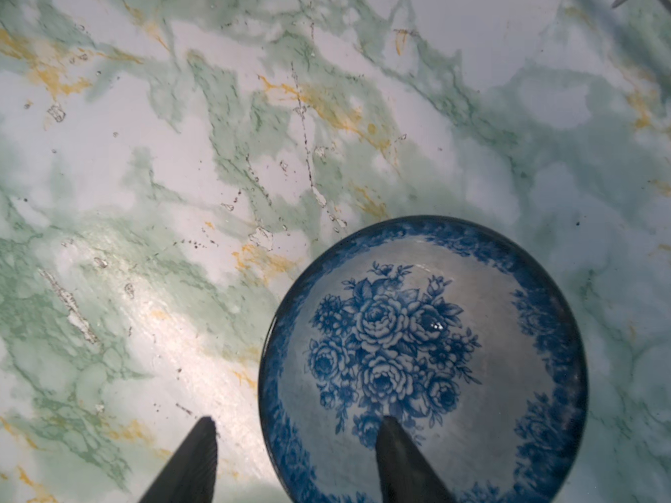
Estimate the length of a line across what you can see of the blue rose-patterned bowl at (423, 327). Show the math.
Real span ≈ 12.1 cm
Edge pixels: (258, 390), (586, 374)
Span in pixels = √((586 - 258)² + (390 - 374)²) = 328 px
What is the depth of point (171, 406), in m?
0.176
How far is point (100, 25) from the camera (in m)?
0.172
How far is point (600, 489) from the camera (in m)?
0.185
